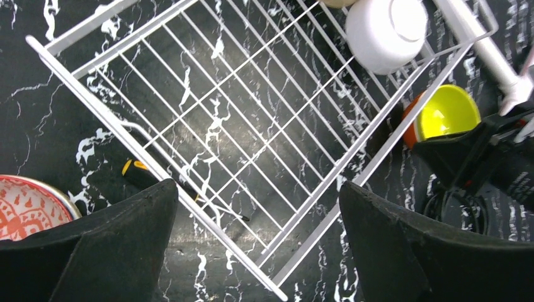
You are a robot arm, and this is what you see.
The left-right offset of the black-and-yellow tool handle with respect to the end effector is 13 centimeters to the left.
Distance from the claw tips to the red-patterned bowl at pixel (34, 212) is estimated at 22 centimeters.
The along-axis distance from the fingertips to the black-and-yellow tool handle works out to 8 centimeters.
